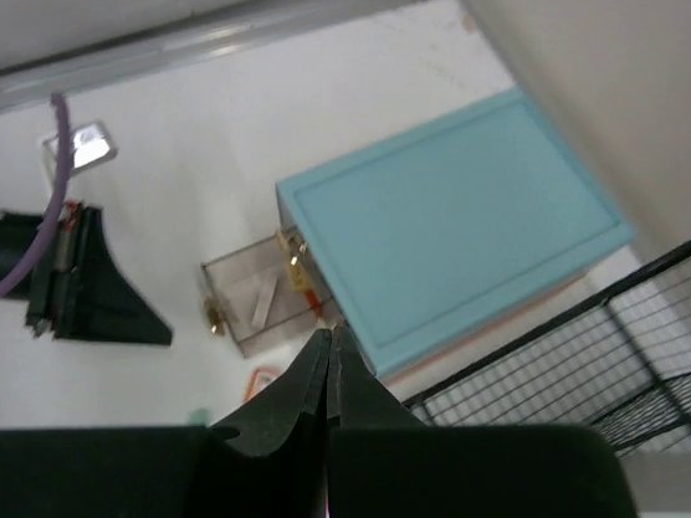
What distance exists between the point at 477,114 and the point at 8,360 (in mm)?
475

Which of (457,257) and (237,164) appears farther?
(237,164)

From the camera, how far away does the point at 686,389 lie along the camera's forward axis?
460mm

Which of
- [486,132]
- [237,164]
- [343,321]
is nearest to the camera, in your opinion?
[343,321]

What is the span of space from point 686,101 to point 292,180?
370mm

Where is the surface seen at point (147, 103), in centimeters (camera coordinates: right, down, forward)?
(-23.1, -18.1, 57.8)

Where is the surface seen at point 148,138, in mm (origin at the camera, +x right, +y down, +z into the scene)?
(-222, -136, 558)

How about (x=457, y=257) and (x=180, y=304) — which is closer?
(x=457, y=257)

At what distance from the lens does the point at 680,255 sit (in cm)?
38.6

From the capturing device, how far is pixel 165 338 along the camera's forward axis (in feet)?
1.301

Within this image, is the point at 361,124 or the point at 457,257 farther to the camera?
the point at 361,124

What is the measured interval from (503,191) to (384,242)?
106mm

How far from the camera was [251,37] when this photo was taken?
24.78 inches

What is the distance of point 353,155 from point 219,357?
0.227 m

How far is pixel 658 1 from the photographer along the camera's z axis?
44.1 centimetres

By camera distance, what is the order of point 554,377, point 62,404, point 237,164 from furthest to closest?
point 237,164, point 554,377, point 62,404

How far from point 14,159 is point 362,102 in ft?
1.292

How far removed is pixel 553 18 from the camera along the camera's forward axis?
22.03 inches

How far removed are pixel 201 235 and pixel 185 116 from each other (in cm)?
15.8

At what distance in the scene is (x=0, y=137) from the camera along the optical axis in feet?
1.801

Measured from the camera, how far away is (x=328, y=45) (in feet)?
2.067

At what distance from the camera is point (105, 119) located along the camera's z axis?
0.565 metres

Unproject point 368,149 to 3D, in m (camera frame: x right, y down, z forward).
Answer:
(0.018, -0.086, 0.389)
